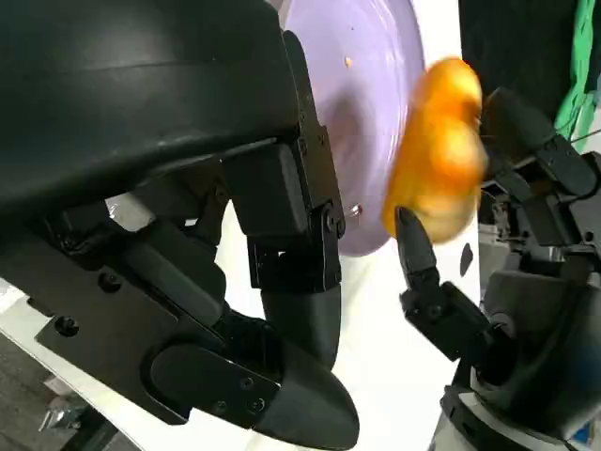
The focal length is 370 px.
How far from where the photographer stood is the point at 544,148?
156mm
